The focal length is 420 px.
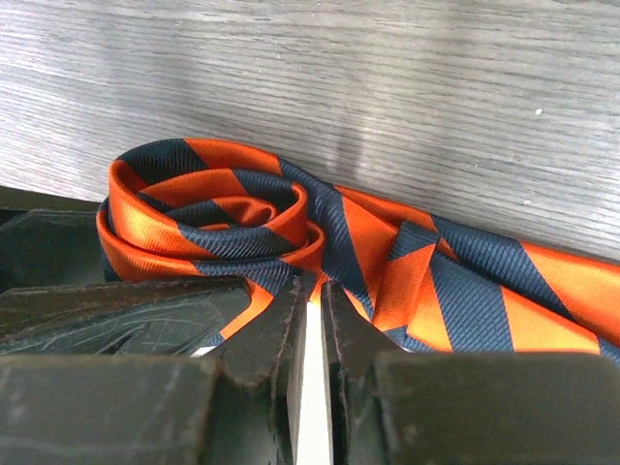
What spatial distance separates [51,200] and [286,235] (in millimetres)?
77

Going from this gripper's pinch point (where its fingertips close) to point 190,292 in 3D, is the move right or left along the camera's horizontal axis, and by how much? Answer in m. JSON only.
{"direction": "left", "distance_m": 0.035}

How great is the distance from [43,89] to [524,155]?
187 millimetres

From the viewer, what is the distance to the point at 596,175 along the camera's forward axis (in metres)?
0.108

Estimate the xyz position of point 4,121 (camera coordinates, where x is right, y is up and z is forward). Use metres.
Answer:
(-0.144, 0.052, 0.200)

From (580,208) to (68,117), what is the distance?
19.5cm

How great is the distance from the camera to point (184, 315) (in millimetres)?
124

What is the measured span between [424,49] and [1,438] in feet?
0.377

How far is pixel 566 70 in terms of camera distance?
10.0 cm

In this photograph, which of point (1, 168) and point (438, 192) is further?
point (1, 168)

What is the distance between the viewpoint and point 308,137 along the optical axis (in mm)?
137

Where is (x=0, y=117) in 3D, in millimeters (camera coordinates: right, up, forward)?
(-146, 54, 200)

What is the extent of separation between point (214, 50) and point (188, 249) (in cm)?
6.7

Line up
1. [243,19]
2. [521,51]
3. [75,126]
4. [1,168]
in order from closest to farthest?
[521,51] < [243,19] < [75,126] < [1,168]

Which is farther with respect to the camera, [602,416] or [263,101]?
[263,101]

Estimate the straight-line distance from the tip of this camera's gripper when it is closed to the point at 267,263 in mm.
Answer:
29

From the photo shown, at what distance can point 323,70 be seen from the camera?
0.125 m

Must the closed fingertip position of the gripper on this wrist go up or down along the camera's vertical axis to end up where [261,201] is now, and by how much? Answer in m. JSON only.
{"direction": "up", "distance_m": 0.030}

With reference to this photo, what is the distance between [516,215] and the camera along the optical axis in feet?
0.399

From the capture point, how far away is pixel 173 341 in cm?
12.9

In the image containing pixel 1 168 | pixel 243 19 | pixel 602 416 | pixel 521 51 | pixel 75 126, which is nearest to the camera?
pixel 602 416

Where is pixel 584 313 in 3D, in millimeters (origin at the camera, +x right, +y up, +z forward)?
(81, -24, 120)

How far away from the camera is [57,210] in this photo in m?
0.131

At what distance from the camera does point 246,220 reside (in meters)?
0.137

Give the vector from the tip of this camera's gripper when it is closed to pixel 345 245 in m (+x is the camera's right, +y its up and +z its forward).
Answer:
(0.011, 0.016, -0.011)

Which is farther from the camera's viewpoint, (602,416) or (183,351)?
(183,351)

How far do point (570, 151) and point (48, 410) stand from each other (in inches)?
4.77
